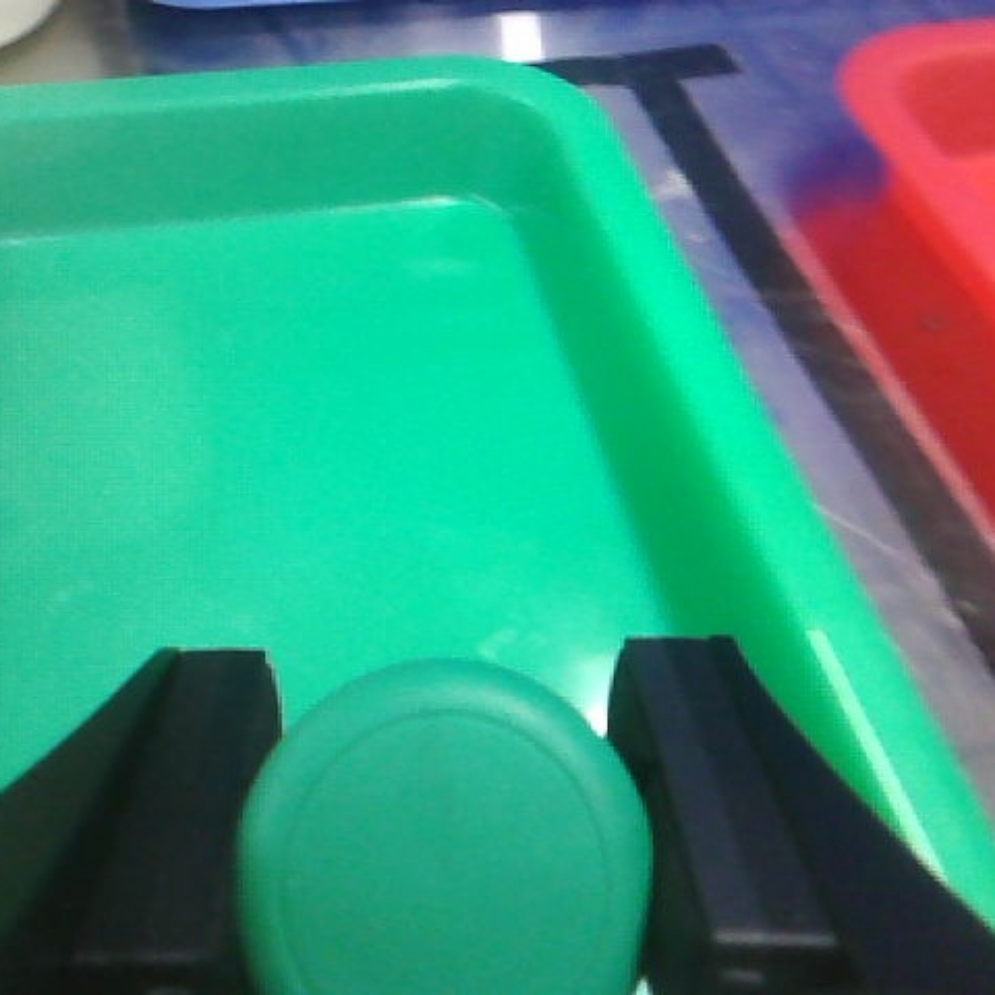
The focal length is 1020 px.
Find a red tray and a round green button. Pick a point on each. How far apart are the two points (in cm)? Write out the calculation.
Red tray: pixel (981, 270), depth ≈ 22.1 cm
Round green button: pixel (442, 838), depth ≈ 8.5 cm
Offset in the image plane ≈ 13.6 cm
Depth offset = 22.1 − 8.5 = 13.6 cm
Total distance = √(offset in the image plane² + depth offset²) = √(13.6² + 13.6²) = 19.2 cm
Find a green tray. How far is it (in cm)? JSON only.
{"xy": [336, 367], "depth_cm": 23.4}
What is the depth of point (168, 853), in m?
0.08
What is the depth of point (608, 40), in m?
0.33
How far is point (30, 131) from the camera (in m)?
0.24
